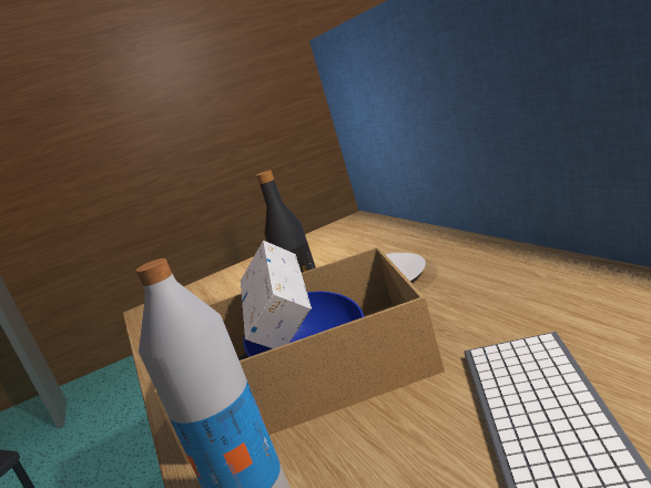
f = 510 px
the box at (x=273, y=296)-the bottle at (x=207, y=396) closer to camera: The bottle
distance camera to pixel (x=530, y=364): 66 cm
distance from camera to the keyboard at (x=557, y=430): 54 cm
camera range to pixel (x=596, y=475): 48 cm
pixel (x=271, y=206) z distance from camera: 97 cm
